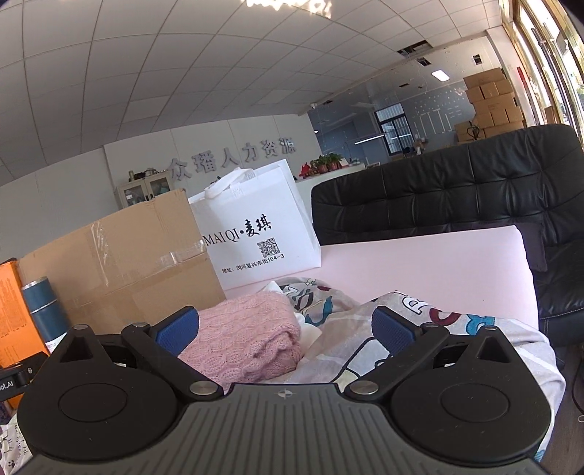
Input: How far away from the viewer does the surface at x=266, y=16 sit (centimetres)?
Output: Depth: 192 cm.
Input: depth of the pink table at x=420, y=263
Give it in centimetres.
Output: Around 45 cm.
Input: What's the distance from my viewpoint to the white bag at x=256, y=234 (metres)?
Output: Approximately 0.62 m.
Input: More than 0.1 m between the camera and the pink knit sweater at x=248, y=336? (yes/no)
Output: Yes
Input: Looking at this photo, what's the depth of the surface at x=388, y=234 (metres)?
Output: That's 1.48 m.
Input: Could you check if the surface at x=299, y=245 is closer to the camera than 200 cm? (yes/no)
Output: Yes
